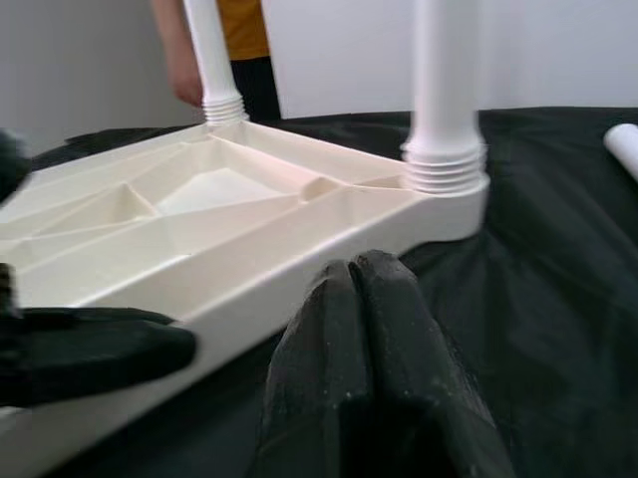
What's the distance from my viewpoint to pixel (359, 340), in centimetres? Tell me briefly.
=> Maybe 6.2 cm.
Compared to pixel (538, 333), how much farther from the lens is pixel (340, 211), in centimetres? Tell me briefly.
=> 7.6 cm, approximately.
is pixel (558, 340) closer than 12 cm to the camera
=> No.
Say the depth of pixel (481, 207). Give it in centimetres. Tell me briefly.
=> About 25.6 cm.
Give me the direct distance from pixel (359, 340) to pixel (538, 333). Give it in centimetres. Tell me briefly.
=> ~15.1 cm
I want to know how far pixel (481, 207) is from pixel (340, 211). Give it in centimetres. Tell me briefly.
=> Estimated: 9.0 cm.
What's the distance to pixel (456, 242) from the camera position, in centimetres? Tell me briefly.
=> Around 25.1 cm.
